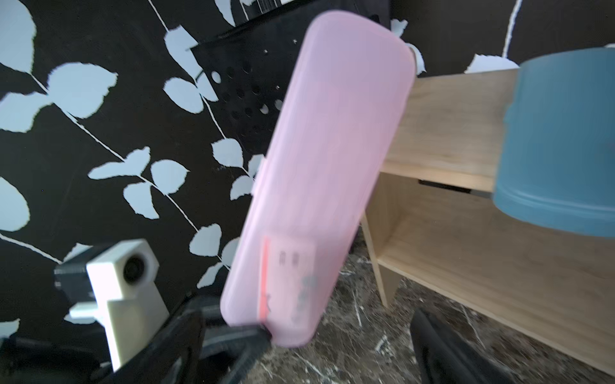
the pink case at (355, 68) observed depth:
4 in
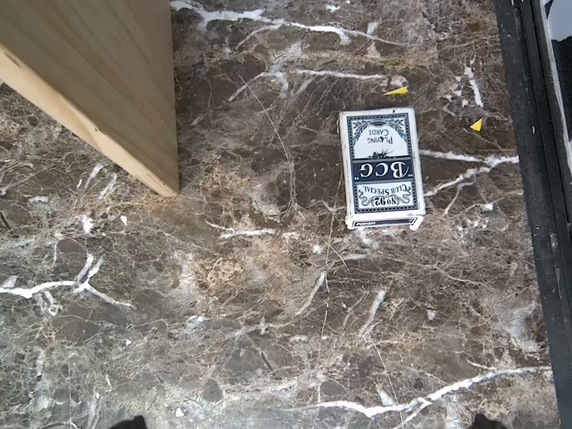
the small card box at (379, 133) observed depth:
11 in
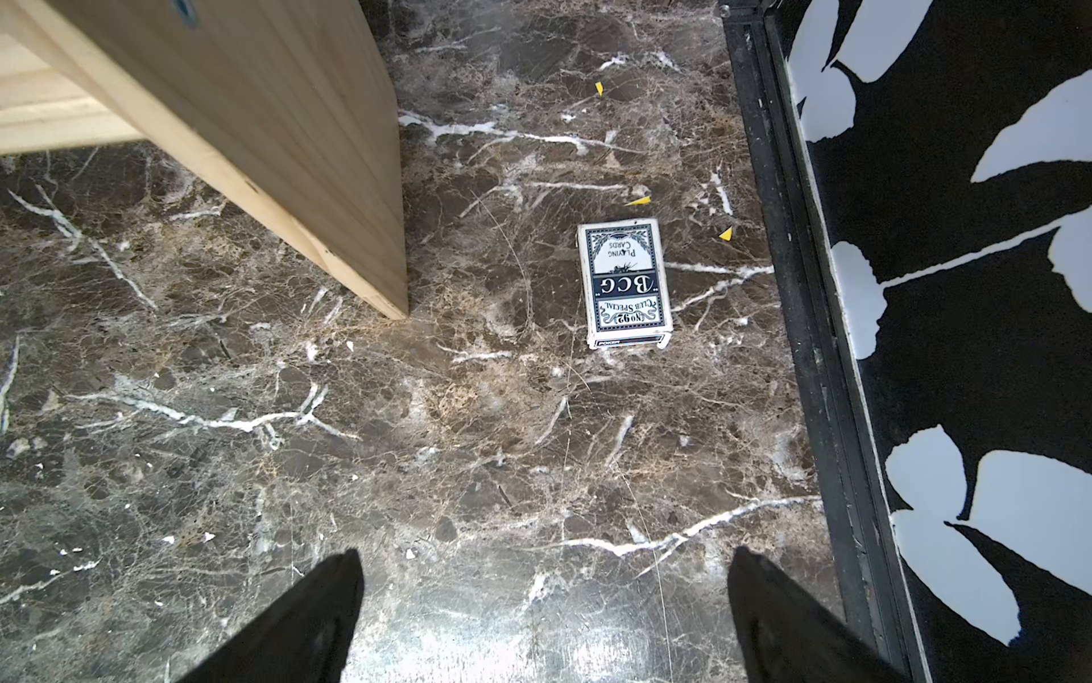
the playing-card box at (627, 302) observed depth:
12 in
